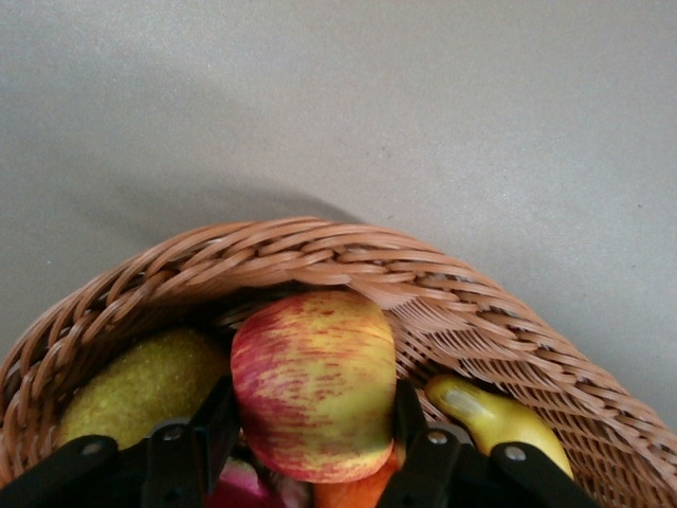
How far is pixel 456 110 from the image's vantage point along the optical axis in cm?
18.5

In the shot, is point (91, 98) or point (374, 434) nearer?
point (374, 434)

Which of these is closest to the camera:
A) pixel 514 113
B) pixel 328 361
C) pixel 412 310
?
pixel 328 361

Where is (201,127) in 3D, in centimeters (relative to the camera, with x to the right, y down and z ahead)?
(-6.2, -5.8, 18.0)

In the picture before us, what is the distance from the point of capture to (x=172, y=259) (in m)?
0.130

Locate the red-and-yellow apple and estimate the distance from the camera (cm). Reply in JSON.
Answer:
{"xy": [314, 386], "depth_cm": 12.1}

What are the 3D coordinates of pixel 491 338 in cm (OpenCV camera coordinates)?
(5.8, 3.1, 15.8)

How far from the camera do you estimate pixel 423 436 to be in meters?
0.115

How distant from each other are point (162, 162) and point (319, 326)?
11.1cm

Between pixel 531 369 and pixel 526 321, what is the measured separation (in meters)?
0.030

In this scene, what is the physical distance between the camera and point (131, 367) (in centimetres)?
13.9

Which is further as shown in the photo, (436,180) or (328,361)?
(436,180)

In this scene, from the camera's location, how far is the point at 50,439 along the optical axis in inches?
6.04

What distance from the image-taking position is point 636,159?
19.5cm

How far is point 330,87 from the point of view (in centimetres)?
17.9

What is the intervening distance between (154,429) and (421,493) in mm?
77

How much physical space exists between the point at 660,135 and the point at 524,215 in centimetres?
7.3

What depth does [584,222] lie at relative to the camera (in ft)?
0.660
